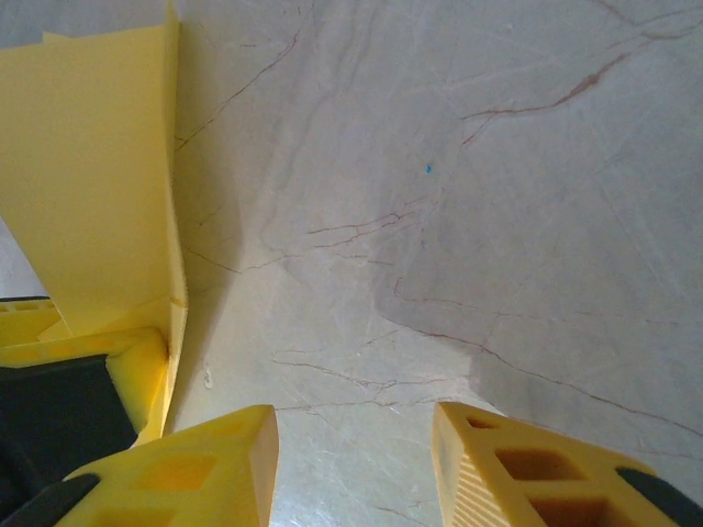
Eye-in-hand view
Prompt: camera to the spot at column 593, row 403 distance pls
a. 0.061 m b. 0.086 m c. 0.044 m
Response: b

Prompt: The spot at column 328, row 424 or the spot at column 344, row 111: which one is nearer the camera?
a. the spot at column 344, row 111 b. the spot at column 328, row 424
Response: a

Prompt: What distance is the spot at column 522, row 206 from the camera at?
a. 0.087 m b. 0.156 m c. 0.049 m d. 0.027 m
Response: a

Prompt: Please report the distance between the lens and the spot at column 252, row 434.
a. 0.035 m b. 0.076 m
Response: b

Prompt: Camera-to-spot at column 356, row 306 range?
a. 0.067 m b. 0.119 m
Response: b

